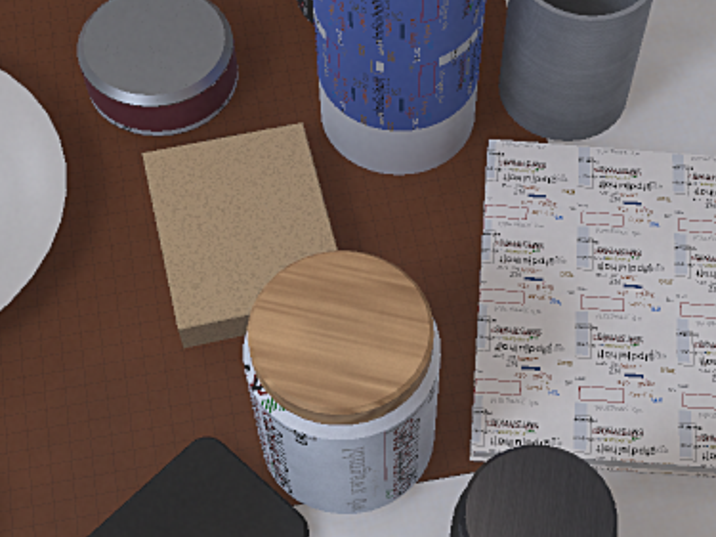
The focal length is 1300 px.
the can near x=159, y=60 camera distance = 72.9 cm.
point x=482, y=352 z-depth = 65.7 cm.
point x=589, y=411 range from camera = 63.9 cm.
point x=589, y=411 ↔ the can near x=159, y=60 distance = 30.3 cm.
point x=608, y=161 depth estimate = 71.7 cm.
